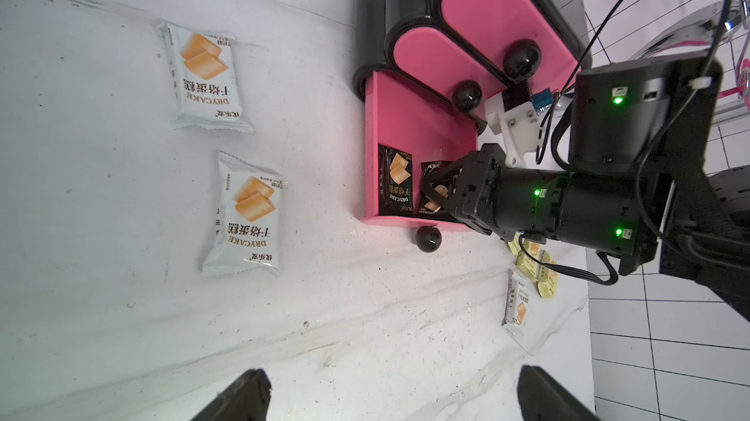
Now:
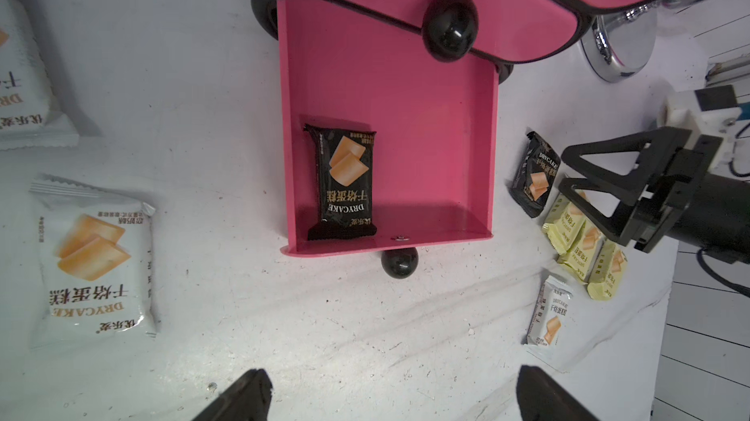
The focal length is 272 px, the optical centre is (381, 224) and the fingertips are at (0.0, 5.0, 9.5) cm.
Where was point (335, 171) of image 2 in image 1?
[393, 173]
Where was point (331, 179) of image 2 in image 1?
[390, 178]
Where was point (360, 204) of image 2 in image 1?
[406, 197]
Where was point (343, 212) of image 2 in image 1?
[397, 201]
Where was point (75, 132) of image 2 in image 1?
[251, 127]
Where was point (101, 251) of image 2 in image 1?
[259, 202]
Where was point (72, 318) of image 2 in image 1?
[237, 245]
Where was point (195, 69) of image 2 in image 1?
[309, 103]
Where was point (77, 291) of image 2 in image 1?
[242, 227]
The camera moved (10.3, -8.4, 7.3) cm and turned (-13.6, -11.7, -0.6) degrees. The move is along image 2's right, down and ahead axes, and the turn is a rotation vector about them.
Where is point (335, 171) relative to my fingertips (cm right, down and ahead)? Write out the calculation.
Match in image 1: (393, 173)
Lens distortion: small
Without the rotation = (393, 173) rotated by (13.6, 11.7, 0.6) degrees = (454, 99)
Parallax in x = 454 - 335 = 119 px
Pixels from centre = 454 - 381 = 73 px
Depth = (focal length × move right - pixels from centre × move ahead) / parallax = (272 × 10.3 - 73 × 7.3) / 119 = (2801.6 - 532.9) / 119 = 2268.7 / 119 = 19.1 cm
Right of the camera ≈ -3.2 cm
Down from the camera ≈ -3.5 cm
Offset = (right, down, depth) - fingertips = (-3.2, -3.5, 19.1) - (0.0, 5.0, 9.5) = (-3.2, -8.5, 9.6) cm
Between the fingers? no
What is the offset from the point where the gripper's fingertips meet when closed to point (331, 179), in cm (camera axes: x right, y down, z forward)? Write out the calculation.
Match in image 1: (390, 178)
Lens distortion: small
Without the rotation = (390, 178) rotated by (13.6, 11.7, 0.6) degrees = (451, 105)
Parallax in x = 451 - 331 = 120 px
Pixels from centre = 451 - 381 = 70 px
Depth = (focal length × move right - pixels from centre × move ahead) / parallax = (272 × 10.3 - 70 × 7.3) / 120 = (2801.6 - 511) / 120 = 2290.6 / 120 = 19.1 cm
Right of the camera ≈ -3.5 cm
Down from the camera ≈ -3.0 cm
Offset = (right, down, depth) - fingertips = (-3.5, -3.0, 19.1) - (0.0, 5.0, 9.5) = (-3.5, -8.0, 9.6) cm
Between the fingers? no
